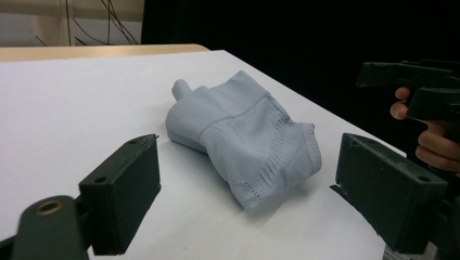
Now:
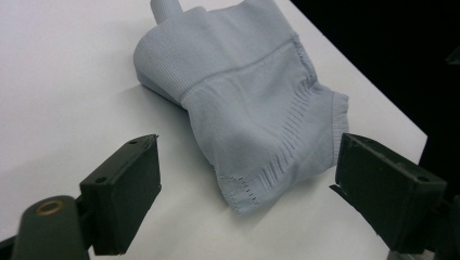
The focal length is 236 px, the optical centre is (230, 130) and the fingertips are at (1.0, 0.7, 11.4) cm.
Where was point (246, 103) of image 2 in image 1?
[241, 136]
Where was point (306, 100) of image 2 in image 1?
[284, 131]
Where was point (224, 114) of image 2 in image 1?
[227, 141]
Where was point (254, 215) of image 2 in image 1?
[263, 215]
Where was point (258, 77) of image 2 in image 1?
[247, 121]
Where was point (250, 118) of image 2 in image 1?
[245, 144]
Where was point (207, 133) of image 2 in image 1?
[219, 155]
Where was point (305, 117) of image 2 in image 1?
[284, 141]
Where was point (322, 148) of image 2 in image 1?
[302, 159]
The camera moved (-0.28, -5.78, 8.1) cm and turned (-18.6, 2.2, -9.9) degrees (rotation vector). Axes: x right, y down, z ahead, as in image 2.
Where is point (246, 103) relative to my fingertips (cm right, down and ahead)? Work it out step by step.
In image 1: (241, 136)
Lens distortion: small
With the camera's turn undone = (241, 136) rotated by (18.6, -2.2, 9.9) degrees = (238, 59)
Shift in y = 59 - 103 = -44 px
Pixels from centre = 59 - 130 = -71 px
Depth = (focal length * move down - pixels from centre * move ahead) / shift = (236 * (-5.78) - (-71) * 8.1) / (-44) = (-1364.08 - (-575.1)) / (-44) = -788.98 / (-44) = 17.9 cm
Right of the camera = (x - centre x) * depth / focal length = (246 - 230) * 17.9 / 236 = 1.2 cm
Down from the camera = (y - centre y) * depth / focal length = (103 - 130) * 17.9 / 236 = -2.0 cm
From the fingertips = (right, down, depth) - fingertips = (1.2, -2.0, 17.9) - (1.0, 0.7, 11.4) = (0.2, -2.7, 6.5) cm
Would closing now pinch that exact spot? no
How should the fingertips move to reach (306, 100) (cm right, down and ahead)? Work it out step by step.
In image 1: (284, 131)
Lens distortion: small
With the camera's turn undone = (284, 131) rotated by (18.6, -2.2, 9.9) degrees = (283, 62)
Shift in y = 62 - 100 = -38 px
Pixels from centre = 62 - 130 = -68 px
Depth = (focal length * move down - pixels from centre * move ahead) / shift = (236 * (-5.78) - (-68) * 8.1) / (-38) = (-1364.08 - (-550.8)) / (-38) = -813.28 / (-38) = 21.4 cm
Right of the camera = (x - centre x) * depth / focal length = (306 - 230) * 21.4 / 236 = 6.9 cm
Down from the camera = (y - centre y) * depth / focal length = (100 - 130) * 21.4 / 236 = -2.7 cm
From the fingertips = (right, down, depth) - fingertips = (6.9, -2.7, 21.4) - (1.0, 0.7, 11.4) = (5.9, -3.4, 10.0) cm
Would closing now pinch that exact spot? no
